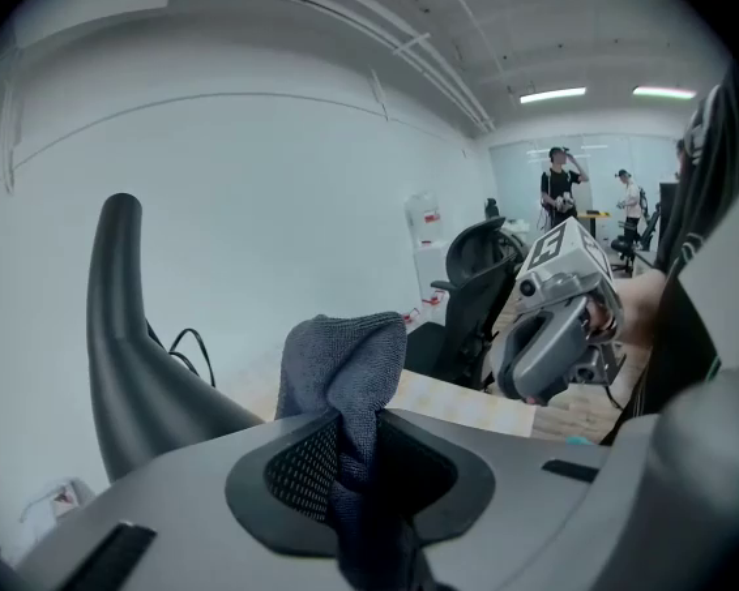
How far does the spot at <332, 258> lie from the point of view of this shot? around 119.3 cm
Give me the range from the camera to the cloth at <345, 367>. around 9.7 cm
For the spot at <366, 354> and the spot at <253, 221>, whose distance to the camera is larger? the spot at <253, 221>
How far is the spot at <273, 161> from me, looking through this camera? around 89.6 cm
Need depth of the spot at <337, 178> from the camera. around 120.4 cm
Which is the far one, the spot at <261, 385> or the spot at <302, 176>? the spot at <302, 176>
